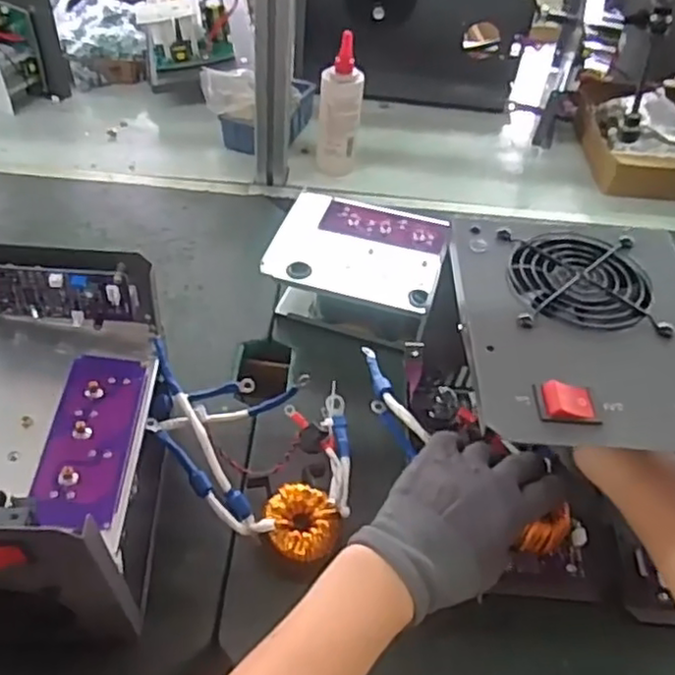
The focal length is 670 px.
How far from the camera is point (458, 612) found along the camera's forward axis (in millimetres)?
487

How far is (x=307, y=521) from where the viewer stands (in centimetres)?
51.3

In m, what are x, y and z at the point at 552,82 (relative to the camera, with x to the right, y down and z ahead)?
(0.352, -0.421, 1.125)

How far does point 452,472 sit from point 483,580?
0.071 meters

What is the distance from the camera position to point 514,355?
0.385 m

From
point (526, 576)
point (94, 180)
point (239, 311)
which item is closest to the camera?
point (526, 576)

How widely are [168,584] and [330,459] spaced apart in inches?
6.21

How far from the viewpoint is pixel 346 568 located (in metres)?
0.409

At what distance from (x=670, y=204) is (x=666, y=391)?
61.4 cm

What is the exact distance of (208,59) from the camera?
980 millimetres

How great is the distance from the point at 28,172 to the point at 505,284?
69.8 cm

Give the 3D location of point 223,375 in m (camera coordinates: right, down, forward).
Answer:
(-0.115, 0.038, 0.664)

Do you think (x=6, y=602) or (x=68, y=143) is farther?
(x=68, y=143)

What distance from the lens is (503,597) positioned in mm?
494

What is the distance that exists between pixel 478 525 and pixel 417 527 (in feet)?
0.123

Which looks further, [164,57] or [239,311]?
[164,57]

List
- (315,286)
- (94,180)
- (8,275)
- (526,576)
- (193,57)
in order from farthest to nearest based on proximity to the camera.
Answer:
(193,57) > (94,180) > (315,286) > (526,576) > (8,275)

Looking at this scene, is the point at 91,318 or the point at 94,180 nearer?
the point at 91,318

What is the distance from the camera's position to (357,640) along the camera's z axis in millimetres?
387

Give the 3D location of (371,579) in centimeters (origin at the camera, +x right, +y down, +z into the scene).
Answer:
(2.0, 14.4, 40.2)

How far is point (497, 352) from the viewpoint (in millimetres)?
386

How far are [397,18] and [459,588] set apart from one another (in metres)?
0.884

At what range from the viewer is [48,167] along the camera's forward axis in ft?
2.850
